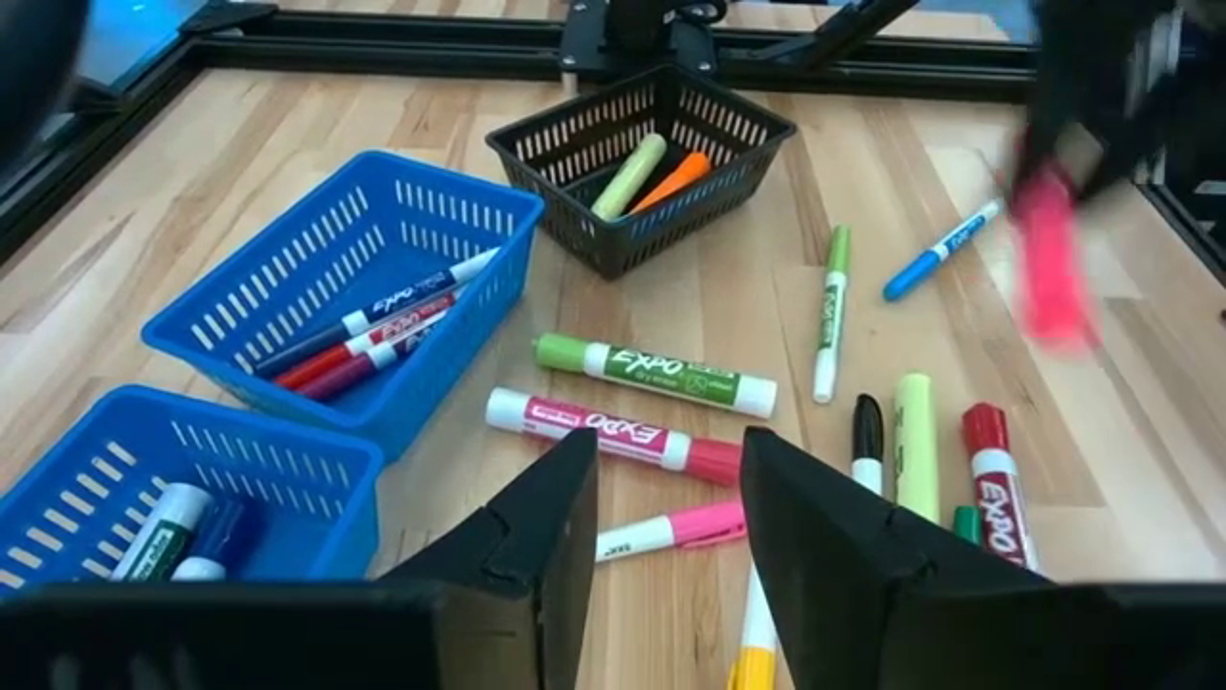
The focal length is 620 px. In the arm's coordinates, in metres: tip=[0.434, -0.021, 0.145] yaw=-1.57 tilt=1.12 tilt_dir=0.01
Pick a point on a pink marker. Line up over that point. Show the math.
Pink marker: at (1052, 269)
Going straight down, the gripper lands: below the image
Offset right in the image ≈ 0.138 m
Offset up in the image ≈ 0.104 m
Image right, in the arm's axes = (cos(yaw), sin(yaw)) = (cos(-1.57), sin(-1.57)) = (0.001, -1.000)
Image up, in the arm's axes = (-sin(yaw), cos(yaw)) = (1.000, 0.001)
Move = offset right * image right + offset up * image up = 0.138 * (0.001, -1.000) + 0.104 * (1.000, 0.001) = (0.104, -0.138) m
Goal = tip + move = (0.434, -0.021) + (0.104, -0.138) = (0.538, -0.159) m
Distance to move = sqrt(0.104^2 + (-0.138)^2) = 0.173 m
Lined up already (within 0.02 m)? 0.173 >= 0.02, so no
